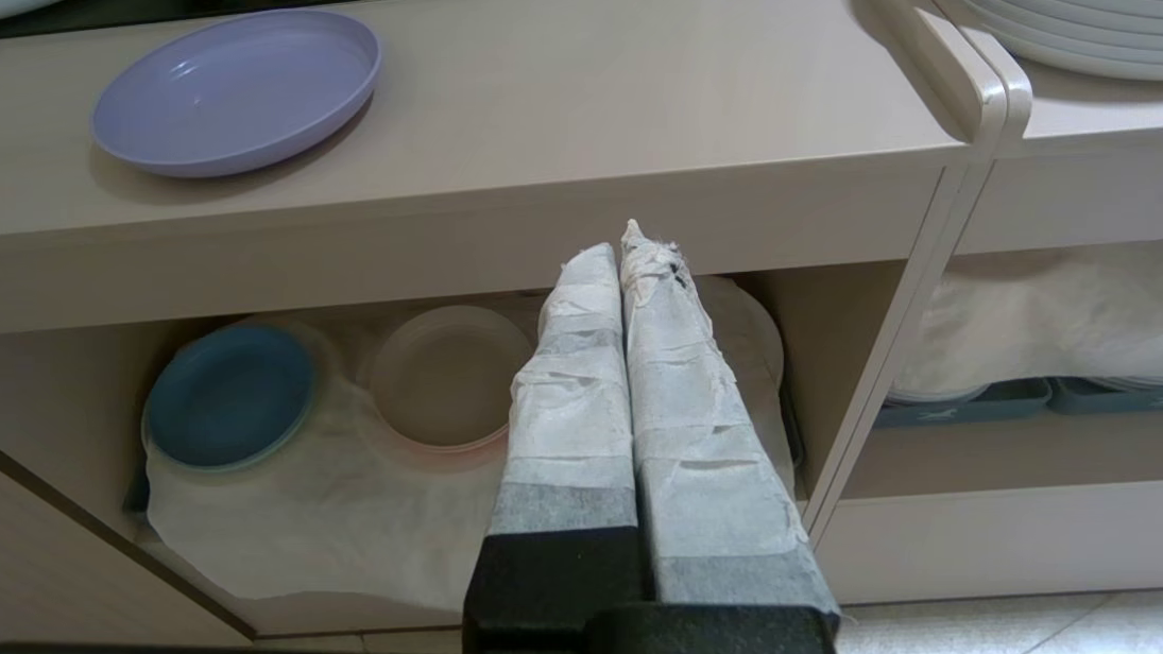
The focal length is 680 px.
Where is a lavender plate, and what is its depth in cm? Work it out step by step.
Position in the image: (245, 91)
Endpoints: (98, 142), (379, 48)
Apparent span = √((379 - 98)² + (142 - 48)²) = 296 px
Physical span ≈ 19.1 cm
Distance from the camera = focal length × physical span / apparent span = 680 × 19.1 / 296 = 43.9 cm
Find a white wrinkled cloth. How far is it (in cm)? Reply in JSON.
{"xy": [1105, 309], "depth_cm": 65.3}
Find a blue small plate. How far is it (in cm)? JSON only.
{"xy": [232, 394], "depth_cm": 83.1}
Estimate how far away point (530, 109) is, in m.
0.445
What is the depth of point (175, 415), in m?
0.812
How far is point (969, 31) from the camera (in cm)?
41.1
